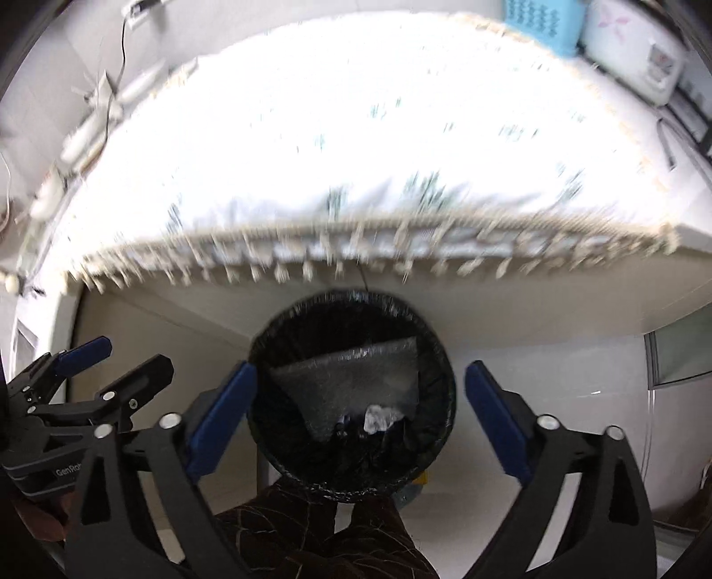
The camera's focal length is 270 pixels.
Compare the depth of the surface at (523, 150) and the surface at (409, 454); which is closer to the camera?
=> The surface at (523, 150)
distance from camera to the surface at (466, 507)? I need it in centimetres. A rough figure will do.
=> 69 centimeters
Could you work out the distance between the surface at (409, 454) and the surface at (523, 150)? I need it in centimetres. A rough figure will do.
=> 37 centimeters
From where this photo was taken, how far away is the surface at (227, 90)? I need it in centimetres. A rough figure will do.
=> 27 centimeters
Compared with the surface at (241, 469), is the surface at (331, 349) closer to the camera? Reply YES or NO.
=> YES
